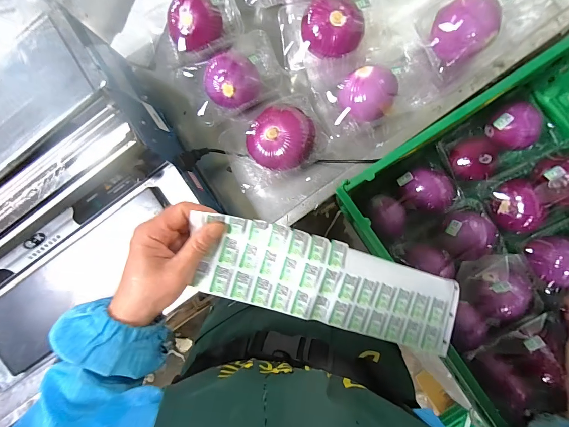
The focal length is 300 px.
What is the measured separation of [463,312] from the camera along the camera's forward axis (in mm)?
519

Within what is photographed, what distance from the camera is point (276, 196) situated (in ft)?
1.86

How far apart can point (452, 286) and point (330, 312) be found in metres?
0.13

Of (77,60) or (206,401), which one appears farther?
(77,60)

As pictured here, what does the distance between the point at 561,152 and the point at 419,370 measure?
0.95 metres

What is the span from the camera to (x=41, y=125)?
0.45 meters

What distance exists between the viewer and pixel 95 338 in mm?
257

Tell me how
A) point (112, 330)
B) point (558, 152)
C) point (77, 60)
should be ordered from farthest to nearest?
point (558, 152), point (77, 60), point (112, 330)

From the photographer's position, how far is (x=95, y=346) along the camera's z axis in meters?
0.25

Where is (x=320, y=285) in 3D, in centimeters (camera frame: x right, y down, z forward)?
(3.5, 6.8, 28.9)

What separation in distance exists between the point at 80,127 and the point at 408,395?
1.770 ft

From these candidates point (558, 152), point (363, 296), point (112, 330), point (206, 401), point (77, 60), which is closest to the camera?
point (206, 401)

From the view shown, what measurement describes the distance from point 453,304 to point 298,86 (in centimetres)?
46.1

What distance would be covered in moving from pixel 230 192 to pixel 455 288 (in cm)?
47.3

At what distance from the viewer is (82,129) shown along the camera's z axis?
0.44 metres

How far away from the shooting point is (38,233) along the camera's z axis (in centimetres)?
47.7

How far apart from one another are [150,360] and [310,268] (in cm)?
17.1

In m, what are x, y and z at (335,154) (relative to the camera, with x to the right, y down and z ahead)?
(0.096, -0.110, 0.566)

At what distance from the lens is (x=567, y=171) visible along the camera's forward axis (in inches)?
19.09

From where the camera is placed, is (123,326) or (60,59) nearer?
(123,326)

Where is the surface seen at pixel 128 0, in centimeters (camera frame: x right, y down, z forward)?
(-34.0, -46.3, 66.0)

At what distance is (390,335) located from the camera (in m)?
0.30

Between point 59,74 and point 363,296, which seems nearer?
point 363,296
